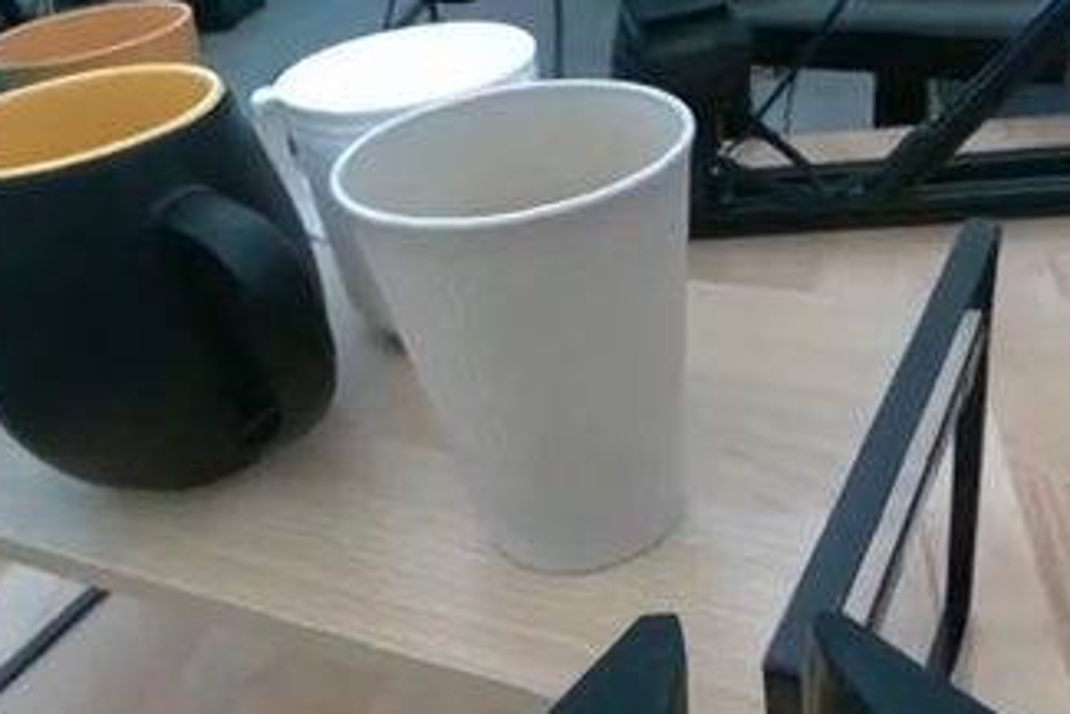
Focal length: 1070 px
Work out how long the handle at column 255, row 281 is.
around 2.5 inches
